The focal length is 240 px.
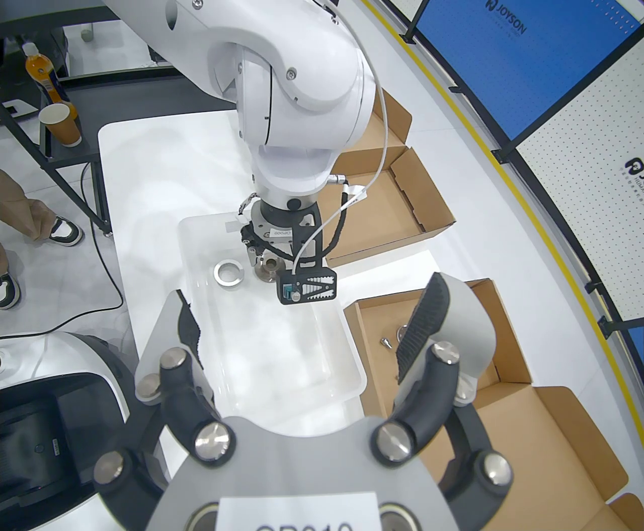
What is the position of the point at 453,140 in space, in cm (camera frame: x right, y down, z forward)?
(102.4, -89.7, 170.5)

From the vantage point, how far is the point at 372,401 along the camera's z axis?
0.36 m

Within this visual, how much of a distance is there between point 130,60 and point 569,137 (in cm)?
265.0

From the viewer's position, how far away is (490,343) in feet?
0.26

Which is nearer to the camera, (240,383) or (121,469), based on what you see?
(121,469)

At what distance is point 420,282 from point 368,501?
0.51 meters

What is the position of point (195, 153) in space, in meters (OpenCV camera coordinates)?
(-0.236, -0.221, 0.479)

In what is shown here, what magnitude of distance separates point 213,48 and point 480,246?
1694 millimetres

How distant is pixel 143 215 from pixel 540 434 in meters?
0.75

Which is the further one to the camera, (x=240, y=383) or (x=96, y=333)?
(x=96, y=333)

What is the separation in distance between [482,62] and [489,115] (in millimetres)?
371

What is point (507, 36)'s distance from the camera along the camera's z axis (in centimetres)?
142.7

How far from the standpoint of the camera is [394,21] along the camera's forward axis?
2.04m

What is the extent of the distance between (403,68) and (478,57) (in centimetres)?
53.2

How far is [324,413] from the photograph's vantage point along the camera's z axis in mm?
378

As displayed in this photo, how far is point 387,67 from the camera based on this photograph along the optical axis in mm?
1760

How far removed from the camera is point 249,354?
381 mm

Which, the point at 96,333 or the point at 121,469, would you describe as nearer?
the point at 121,469

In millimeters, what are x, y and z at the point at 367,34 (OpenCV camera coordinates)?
(444, -1869, 1855)

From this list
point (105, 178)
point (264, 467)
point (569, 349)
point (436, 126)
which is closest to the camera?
point (264, 467)

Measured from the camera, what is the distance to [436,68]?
1891mm

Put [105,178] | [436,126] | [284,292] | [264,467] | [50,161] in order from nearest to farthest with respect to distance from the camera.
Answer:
[264,467]
[284,292]
[105,178]
[50,161]
[436,126]

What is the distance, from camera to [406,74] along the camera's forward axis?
179.8 centimetres
